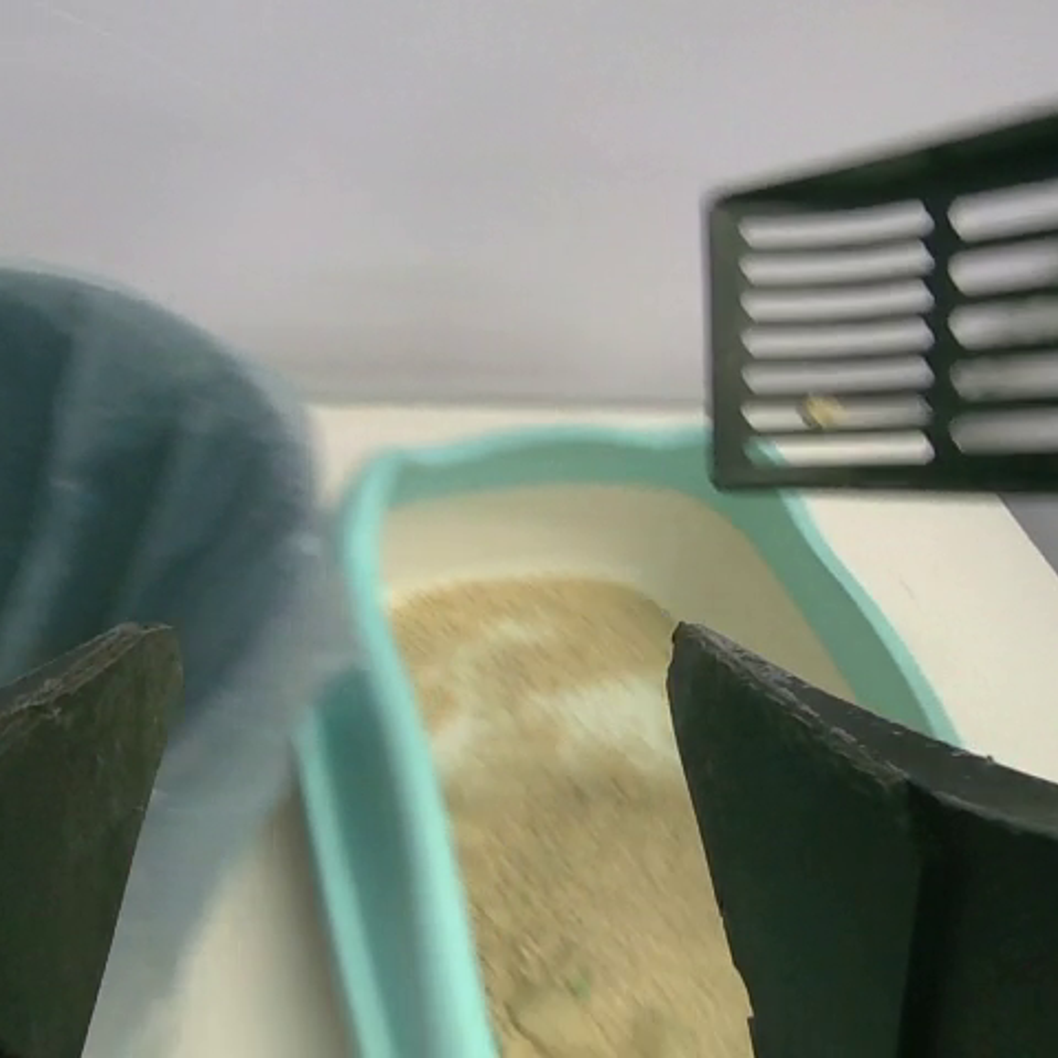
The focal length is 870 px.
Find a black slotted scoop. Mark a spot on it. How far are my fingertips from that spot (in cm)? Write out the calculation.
Where the fingertips would meet: pixel (416, 643), depth ≈ 14.9 cm
Black slotted scoop: pixel (915, 303), depth ≈ 25.3 cm
Ahead = object depth - fingertip depth = 25.3 - 14.9 = 10.4 cm
Right of the fingertips ≈ 14.8 cm
Down from the fingertips ≈ -8.8 cm
Total distance = √(ahead² + right² + down²) = √(10.4² + 14.8² + (-8.8)²) = 20.1 cm
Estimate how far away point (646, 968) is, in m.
0.437
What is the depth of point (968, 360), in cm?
24.8
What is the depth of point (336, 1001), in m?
0.432
